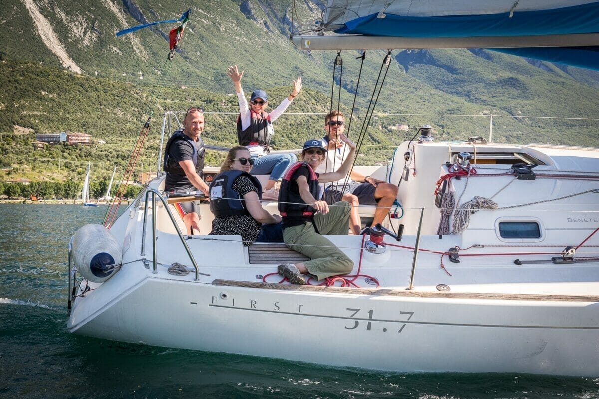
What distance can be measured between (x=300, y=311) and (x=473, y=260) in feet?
4.41

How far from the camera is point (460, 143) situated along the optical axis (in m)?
5.02

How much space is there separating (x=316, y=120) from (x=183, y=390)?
34.7 meters

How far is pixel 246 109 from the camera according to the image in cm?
572

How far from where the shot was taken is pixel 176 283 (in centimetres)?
335

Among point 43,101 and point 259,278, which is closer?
point 259,278

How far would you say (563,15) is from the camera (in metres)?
3.81

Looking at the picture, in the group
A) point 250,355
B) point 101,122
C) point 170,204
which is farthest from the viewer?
point 101,122

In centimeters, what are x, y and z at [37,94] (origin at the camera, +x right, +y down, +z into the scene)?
(-3863, -1547, 7844)

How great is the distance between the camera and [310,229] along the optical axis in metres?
3.89

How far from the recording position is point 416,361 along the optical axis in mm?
3441

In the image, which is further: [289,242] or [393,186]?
[393,186]

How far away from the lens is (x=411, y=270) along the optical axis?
3.53 m

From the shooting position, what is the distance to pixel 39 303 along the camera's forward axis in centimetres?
522

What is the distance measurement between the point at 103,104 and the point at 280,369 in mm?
83284

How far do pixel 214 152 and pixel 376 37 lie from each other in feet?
154

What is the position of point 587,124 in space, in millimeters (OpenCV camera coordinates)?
(28618, -7458, 52875)

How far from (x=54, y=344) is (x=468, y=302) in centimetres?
300

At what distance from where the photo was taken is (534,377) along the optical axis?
3.50 meters

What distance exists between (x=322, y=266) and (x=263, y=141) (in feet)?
9.13

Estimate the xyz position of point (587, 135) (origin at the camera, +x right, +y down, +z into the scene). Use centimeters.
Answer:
(2441, -543, 4509)

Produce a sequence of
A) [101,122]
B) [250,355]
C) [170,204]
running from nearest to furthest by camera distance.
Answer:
[250,355] → [170,204] → [101,122]

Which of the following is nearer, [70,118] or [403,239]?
[403,239]
